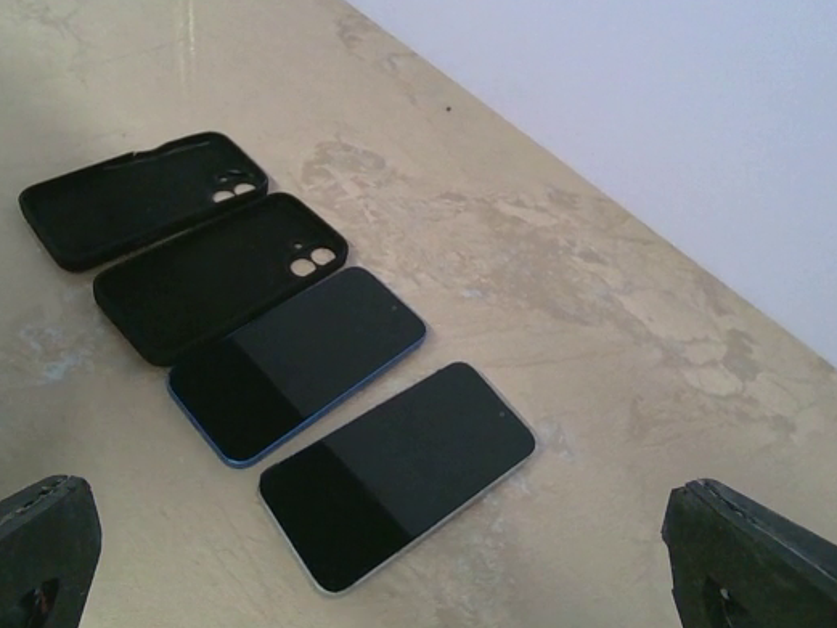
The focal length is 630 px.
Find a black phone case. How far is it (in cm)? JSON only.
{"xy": [92, 216], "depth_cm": 40.2}
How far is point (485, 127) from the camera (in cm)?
56.4
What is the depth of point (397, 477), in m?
0.325
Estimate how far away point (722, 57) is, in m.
0.425
